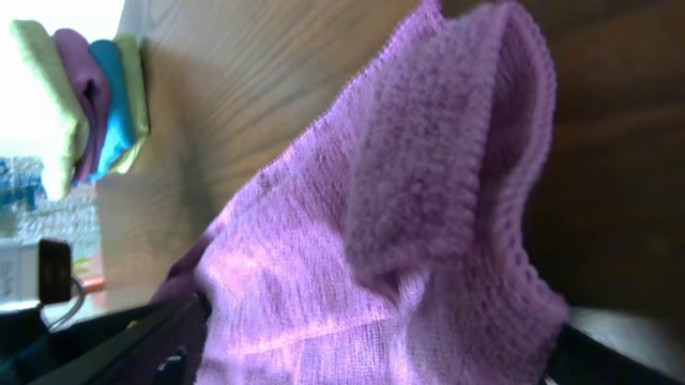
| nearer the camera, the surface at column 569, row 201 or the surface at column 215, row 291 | the surface at column 569, row 201 |
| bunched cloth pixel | column 407, row 214 |
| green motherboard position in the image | not in this picture |
